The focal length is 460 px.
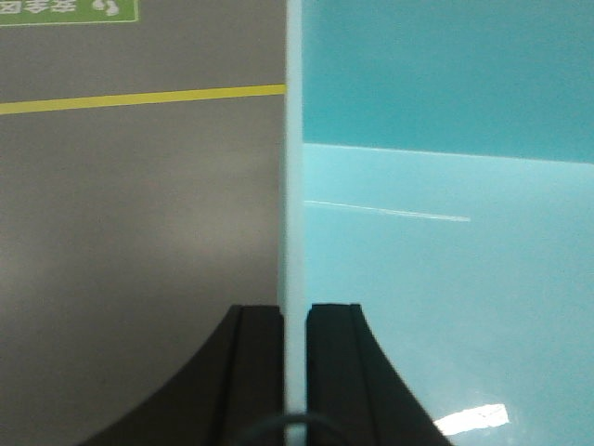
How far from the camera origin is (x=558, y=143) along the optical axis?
1.252 ft

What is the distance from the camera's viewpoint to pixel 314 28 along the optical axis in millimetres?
198

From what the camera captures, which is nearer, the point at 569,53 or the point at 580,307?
the point at 569,53

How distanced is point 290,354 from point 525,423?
171 millimetres

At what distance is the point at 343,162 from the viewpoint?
45.4cm

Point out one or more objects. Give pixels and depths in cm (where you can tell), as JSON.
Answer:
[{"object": "blue bin", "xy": [435, 259], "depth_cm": 30.9}, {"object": "grey floor", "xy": [139, 231]}]

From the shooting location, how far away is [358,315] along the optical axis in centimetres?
10.2

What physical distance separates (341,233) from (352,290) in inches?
3.17

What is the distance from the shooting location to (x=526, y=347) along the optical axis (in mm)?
240

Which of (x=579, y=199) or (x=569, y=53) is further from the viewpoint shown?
(x=579, y=199)

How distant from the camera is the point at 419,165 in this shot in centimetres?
43.7

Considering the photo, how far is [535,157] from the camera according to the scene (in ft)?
1.43

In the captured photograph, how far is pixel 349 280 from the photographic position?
11.36 inches

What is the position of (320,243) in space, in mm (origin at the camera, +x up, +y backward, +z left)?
(-31, -343, -27)

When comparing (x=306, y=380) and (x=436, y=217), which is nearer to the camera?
(x=306, y=380)

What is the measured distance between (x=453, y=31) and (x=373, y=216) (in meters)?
0.18

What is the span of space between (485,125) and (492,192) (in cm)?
8.4

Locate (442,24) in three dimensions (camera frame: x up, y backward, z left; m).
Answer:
(0.078, -0.203, -0.069)
